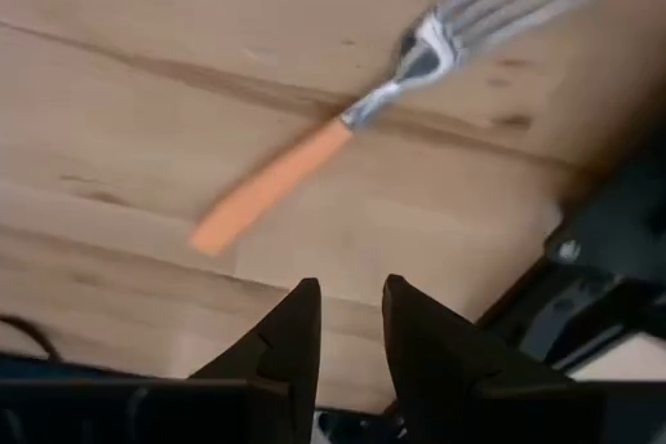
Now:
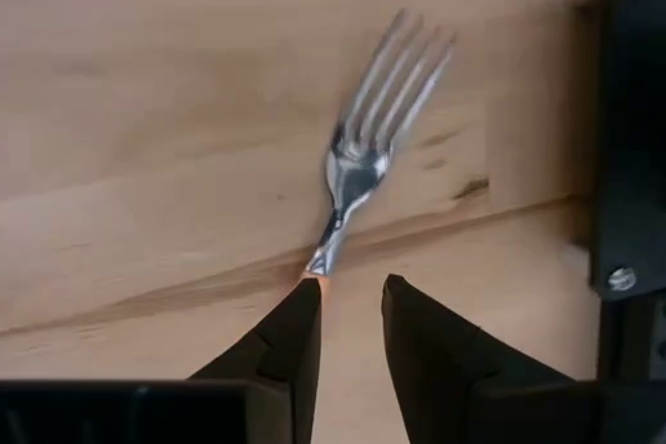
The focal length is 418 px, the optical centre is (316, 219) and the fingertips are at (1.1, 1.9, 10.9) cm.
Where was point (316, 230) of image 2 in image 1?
[366, 85]
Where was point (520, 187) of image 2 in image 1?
[553, 140]
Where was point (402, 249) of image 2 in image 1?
[426, 139]
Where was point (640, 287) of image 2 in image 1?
[577, 261]
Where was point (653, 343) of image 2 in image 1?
[555, 299]
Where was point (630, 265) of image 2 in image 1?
[582, 243]
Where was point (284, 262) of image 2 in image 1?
[326, 99]
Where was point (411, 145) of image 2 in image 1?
[492, 56]
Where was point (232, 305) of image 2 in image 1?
[268, 113]
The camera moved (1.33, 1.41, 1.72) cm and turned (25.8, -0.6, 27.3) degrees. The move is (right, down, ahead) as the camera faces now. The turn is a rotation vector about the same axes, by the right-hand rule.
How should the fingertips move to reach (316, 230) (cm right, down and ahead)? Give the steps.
Same point in image 1: (366, 85)
Lens distortion: small
With the camera's turn undone = (366, 85) rotated by (-25.8, 0.6, -27.3) degrees = (347, 262)
Shift in y = 262 - 230 = 32 px
Pixels from centre = 262 - 219 = 43 px
Depth = (focal length * move down - pixels from centre * move ahead) / shift = (418 * 1.41 - 43 * 1.72) / 32 = (589.38 - 73.96) / 32 = 515.42 / 32 = 16.1 cm
Right of the camera = (x - centre x) * depth / focal length = (316 - 316) * 16.1 / 418 = 0.0 cm
Down from the camera = (y - centre y) * depth / focal length = (230 - 219) * 16.1 / 418 = 0.4 cm
From the fingertips = (right, down, depth) - fingertips = (0.0, 0.4, 16.1) - (1.1, 1.9, 10.9) = (-1.1, -1.5, 5.2) cm
Between the fingers? no
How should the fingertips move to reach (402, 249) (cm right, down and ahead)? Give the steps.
Same point in image 1: (426, 139)
Lens distortion: small
With the camera's turn undone = (426, 139) rotated by (-25.8, 0.6, -27.3) degrees = (425, 280)
Shift in y = 280 - 249 = 31 px
Pixels from centre = 280 - 219 = 61 px
Depth = (focal length * move down - pixels from centre * move ahead) / shift = (418 * 1.41 - 61 * 1.72) / 31 = (589.38 - 104.92) / 31 = 484.46 / 31 = 15.6 cm
Right of the camera = (x - centre x) * depth / focal length = (402 - 316) * 15.6 / 418 = 3.2 cm
Down from the camera = (y - centre y) * depth / focal length = (249 - 219) * 15.6 / 418 = 1.1 cm
From the fingertips = (right, down, depth) - fingertips = (3.2, 1.1, 15.6) - (1.1, 1.9, 10.9) = (2.1, -0.8, 4.7) cm
Between the fingers? no
